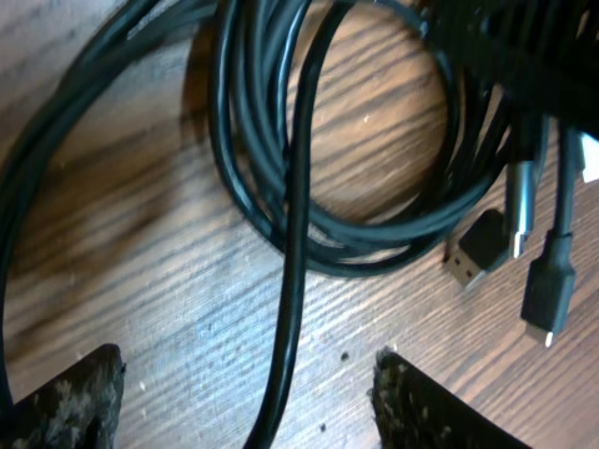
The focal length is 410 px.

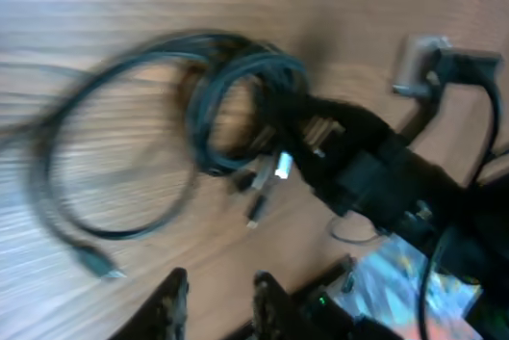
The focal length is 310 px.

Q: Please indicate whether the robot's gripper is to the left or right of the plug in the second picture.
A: right
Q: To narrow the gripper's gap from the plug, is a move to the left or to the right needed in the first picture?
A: right
